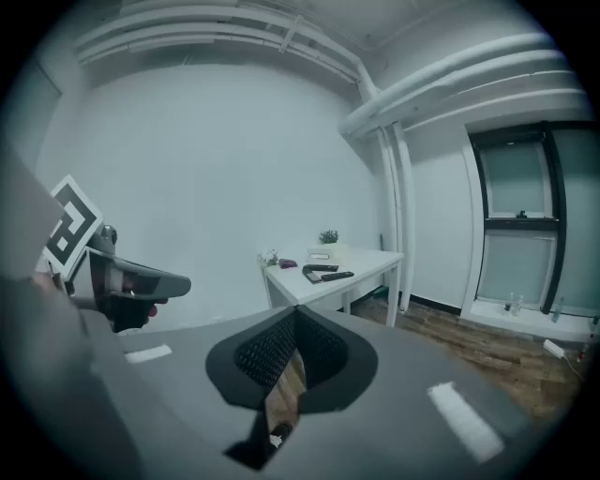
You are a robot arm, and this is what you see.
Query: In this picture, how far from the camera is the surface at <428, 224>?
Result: 43.8 inches from the camera.
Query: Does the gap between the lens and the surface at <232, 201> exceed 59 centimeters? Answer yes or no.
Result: yes
